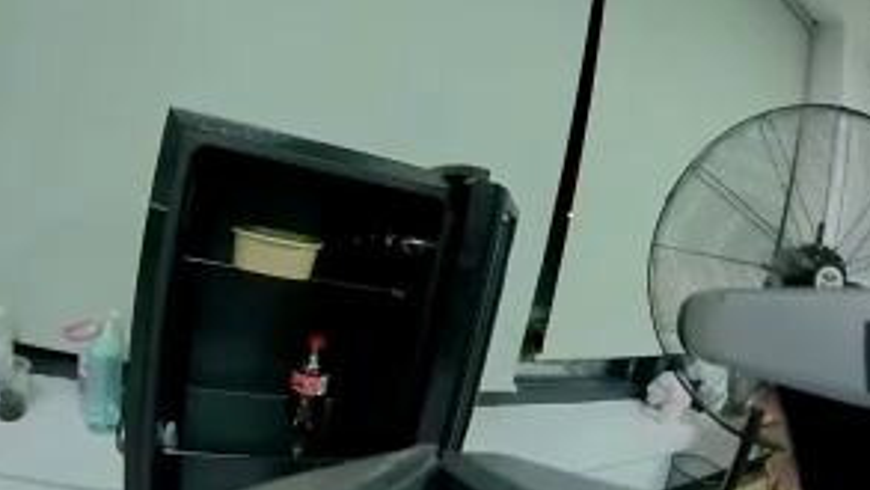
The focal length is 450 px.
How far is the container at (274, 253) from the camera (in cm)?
56.2
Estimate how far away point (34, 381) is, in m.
0.88
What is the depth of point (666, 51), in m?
1.50
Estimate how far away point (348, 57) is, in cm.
104.9
